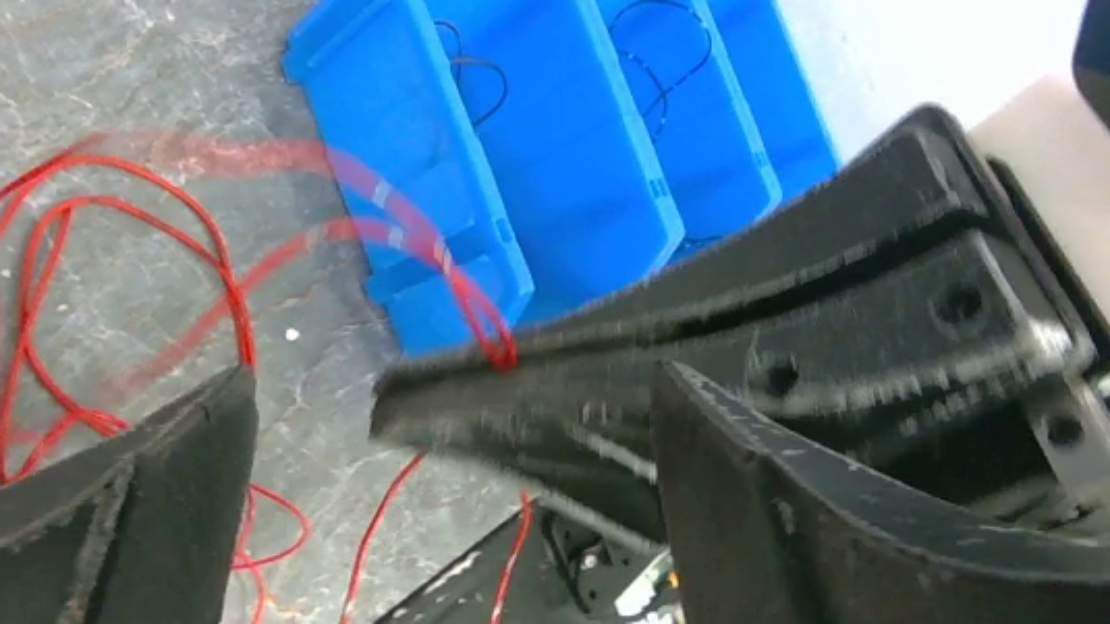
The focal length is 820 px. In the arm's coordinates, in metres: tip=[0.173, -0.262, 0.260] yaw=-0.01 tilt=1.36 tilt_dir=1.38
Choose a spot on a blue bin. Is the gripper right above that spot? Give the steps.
Blue bin: at (424, 83)
Going straight down, the gripper lands at: (367, 419)
Gap right in the image ≈ 0.104 m
Gap up in the image ≈ 0.208 m
Image right, in the arm's axes = (cos(yaw), sin(yaw)) = (cos(-0.01), sin(-0.01)) = (1.000, -0.010)
Image up, in the arm's axes = (-sin(yaw), cos(yaw)) = (0.010, 1.000)
Move = gap right * image right + gap up * image up = 0.104 * (1.000, -0.010) + 0.208 * (0.010, 1.000) = (0.106, 0.207) m
New position = tip + move = (0.173, -0.262) + (0.106, 0.207) = (0.279, -0.055) m
Length of the move = sqrt(0.106^2 + 0.207^2) = 0.233 m
Lined up (within 0.02 m)? 0.233 >= 0.02, so no
